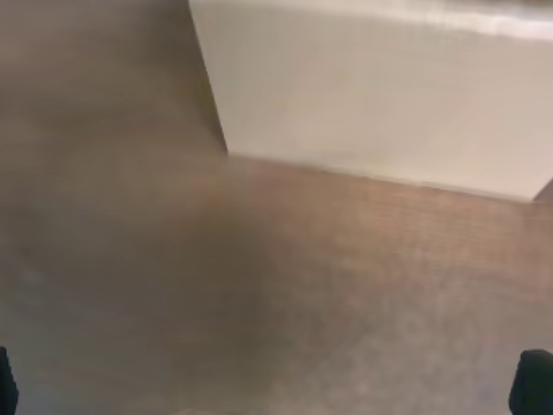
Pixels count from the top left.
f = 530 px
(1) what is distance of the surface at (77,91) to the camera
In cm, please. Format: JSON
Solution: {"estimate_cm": 26.4}
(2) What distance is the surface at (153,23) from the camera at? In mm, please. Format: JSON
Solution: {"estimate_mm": 280}
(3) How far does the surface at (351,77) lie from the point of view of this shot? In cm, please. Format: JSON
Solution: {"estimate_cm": 17.1}
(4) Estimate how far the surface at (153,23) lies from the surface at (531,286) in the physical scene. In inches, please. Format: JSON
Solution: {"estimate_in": 8.8}
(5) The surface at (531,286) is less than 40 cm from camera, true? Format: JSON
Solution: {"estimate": true}
